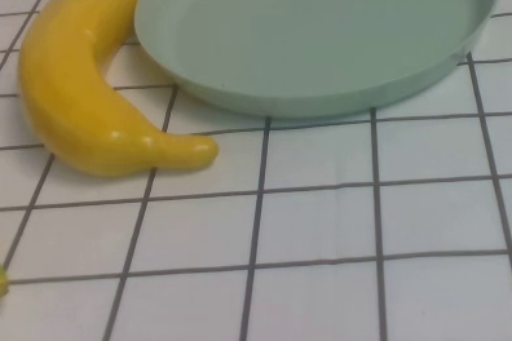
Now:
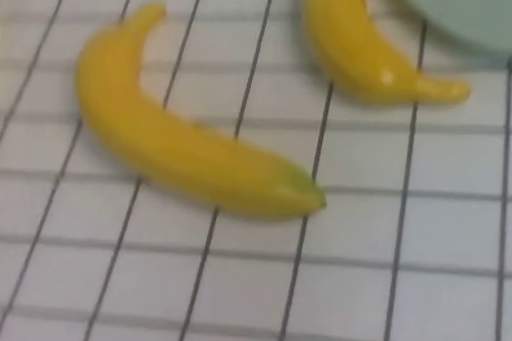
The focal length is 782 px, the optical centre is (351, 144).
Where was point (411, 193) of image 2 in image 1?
[134, 273]
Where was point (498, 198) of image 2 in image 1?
[245, 267]
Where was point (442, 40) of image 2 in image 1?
[193, 104]
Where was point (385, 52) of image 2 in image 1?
[110, 108]
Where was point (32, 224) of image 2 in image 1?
out of view
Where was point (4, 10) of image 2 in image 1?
out of view
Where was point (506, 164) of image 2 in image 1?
[256, 227]
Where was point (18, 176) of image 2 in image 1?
out of view
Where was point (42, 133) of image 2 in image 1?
out of view
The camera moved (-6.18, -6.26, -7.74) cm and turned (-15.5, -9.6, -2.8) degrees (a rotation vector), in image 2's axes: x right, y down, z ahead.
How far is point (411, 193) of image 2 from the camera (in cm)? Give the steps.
In image 1: (134, 273)
Lens distortion: small
Without the rotation = (134, 273) rotated by (15.5, 9.6, 2.8) degrees = (271, 52)
Disparity in y = 52 - 193 = -141 px
Pixels from centre = 52 - 144 = -92 px
Depth = (focal length × move down - pixels from centre × move ahead) / disparity = (782 × (-6.26) - (-92) × (-7.74)) / (-141) = (-4895.32 - 712.08) / (-141) = -5607.4 / (-141) = 39.8 cm
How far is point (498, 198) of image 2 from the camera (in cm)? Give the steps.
In image 1: (245, 267)
Lens distortion: small
Without the rotation = (245, 267) rotated by (15.5, 9.6, 2.8) degrees = (377, 51)
Disparity in y = 51 - 198 = -147 px
Pixels from centre = 51 - 144 = -93 px
Depth = (focal length × move down - pixels from centre × move ahead) / disparity = (782 × (-6.26) - (-93) × (-7.74)) / (-147) = (-4895.32 - 719.82) / (-147) = -5615.14 / (-147) = 38.2 cm
